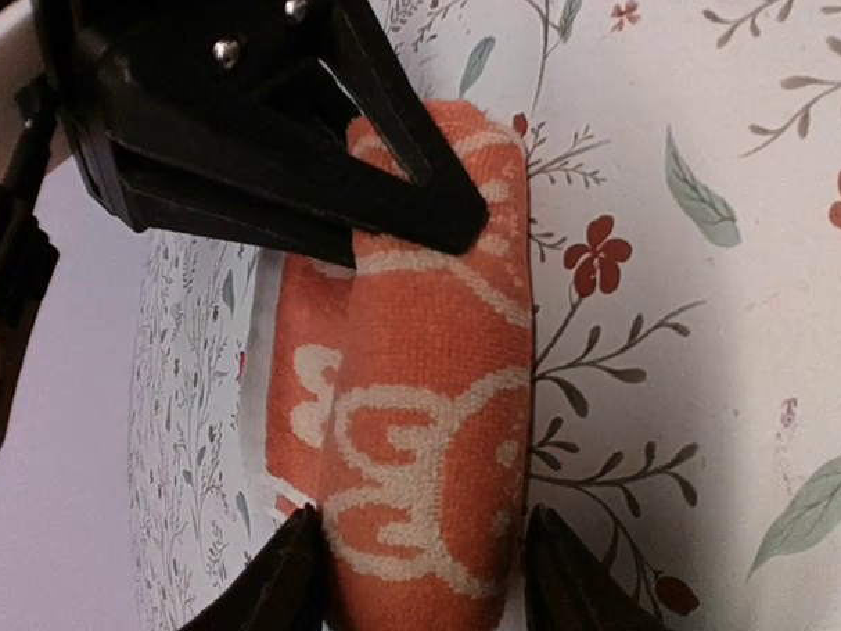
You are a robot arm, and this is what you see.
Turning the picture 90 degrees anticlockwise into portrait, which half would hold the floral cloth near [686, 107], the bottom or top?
top

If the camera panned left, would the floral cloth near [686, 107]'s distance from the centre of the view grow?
yes

